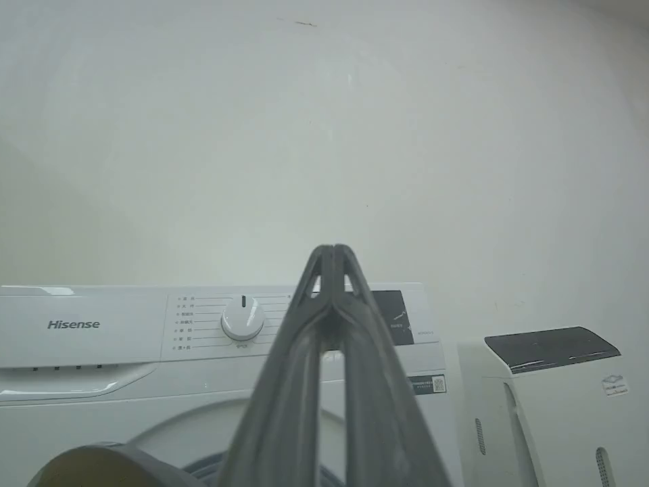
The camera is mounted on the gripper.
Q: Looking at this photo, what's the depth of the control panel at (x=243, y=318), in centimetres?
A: 44.8
